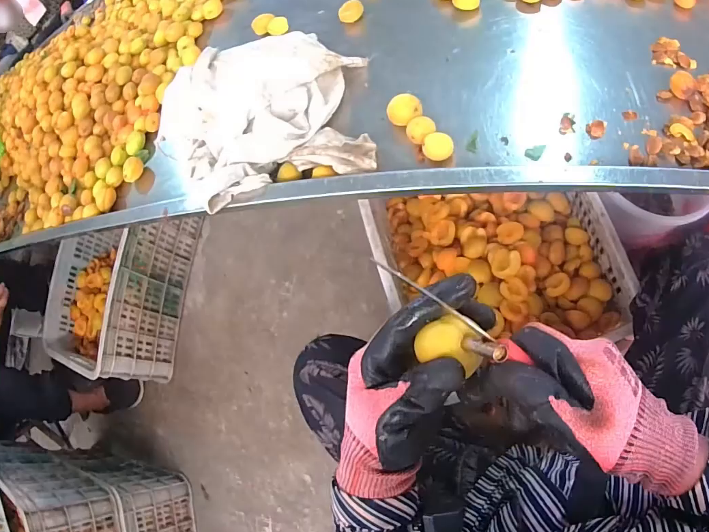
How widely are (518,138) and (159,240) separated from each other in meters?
0.91

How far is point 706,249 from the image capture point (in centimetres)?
33.3

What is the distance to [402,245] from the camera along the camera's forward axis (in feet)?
2.60

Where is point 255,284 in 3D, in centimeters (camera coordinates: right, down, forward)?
(-25.6, 4.5, 105.9)

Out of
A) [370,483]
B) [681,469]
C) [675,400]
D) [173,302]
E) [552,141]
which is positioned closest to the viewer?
[681,469]

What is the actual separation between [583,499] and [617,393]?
17.7 centimetres

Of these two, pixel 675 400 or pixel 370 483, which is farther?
pixel 675 400

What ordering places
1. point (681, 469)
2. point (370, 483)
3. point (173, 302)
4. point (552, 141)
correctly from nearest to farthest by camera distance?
point (681, 469), point (370, 483), point (552, 141), point (173, 302)

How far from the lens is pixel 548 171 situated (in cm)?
42.9

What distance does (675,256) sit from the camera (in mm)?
375

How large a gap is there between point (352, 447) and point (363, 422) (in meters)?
0.03

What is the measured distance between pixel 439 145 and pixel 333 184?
0.457 feet

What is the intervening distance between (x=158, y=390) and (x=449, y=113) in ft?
3.48

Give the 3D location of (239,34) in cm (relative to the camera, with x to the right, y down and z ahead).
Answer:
(-27.0, -46.5, 75.6)

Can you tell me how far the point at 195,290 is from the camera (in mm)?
1126

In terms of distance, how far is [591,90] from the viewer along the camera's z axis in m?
0.48

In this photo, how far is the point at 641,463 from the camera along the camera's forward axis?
0.588 feet

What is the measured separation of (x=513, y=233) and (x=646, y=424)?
0.49 meters

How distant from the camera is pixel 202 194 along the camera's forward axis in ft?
1.79

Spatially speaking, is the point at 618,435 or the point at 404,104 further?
the point at 404,104

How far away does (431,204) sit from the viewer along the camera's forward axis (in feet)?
2.54

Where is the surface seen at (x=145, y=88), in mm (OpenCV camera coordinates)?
(-456, -350, 734)

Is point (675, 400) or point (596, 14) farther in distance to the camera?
point (596, 14)
